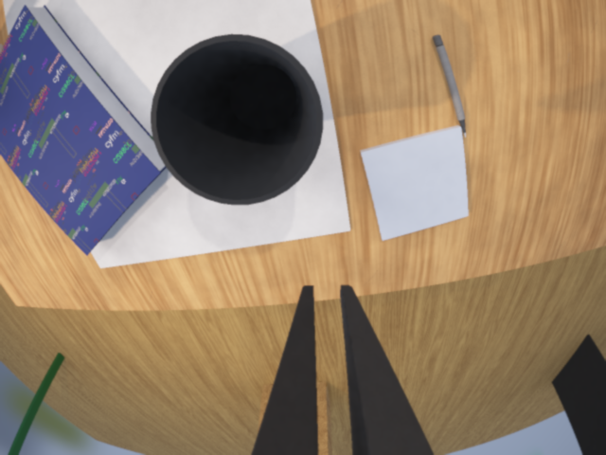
The estimated distance from the cup near (237, 119) to the spot at pixel (62, 319) is 2154 millimeters.
The tile near (418, 181) is at a depth of 239 millimeters.
The depth of the pen near (450, 81) is 192 millimeters.
From the camera's viewpoint, the farther of the spot at pixel (337, 386) and the cup near (237, 119) is the spot at pixel (337, 386).
Between the spot at pixel (62, 319) and the book near (69, 132), the one more in the foreground is the book near (69, 132).
Straight-line distance, the spot at pixel (158, 318) to the pen near (450, 81): 1592 millimeters.
The actual distance between the book near (69, 132) and the tile near (418, 181) is close to 301 millimeters.
